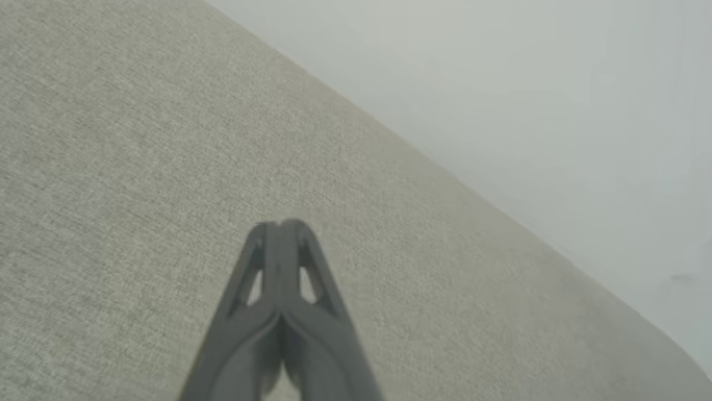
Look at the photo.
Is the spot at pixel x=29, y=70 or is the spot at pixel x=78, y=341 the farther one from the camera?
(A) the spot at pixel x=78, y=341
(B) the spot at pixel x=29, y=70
(B) the spot at pixel x=29, y=70
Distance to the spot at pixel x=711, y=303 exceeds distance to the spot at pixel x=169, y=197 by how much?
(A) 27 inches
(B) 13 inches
(A) 27 inches
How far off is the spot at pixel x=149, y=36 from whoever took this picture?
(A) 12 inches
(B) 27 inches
(A) 12 inches
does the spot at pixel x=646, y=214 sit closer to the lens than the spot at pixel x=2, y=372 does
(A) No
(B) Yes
(A) No
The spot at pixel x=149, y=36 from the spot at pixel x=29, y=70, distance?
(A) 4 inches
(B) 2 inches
(A) 4 inches
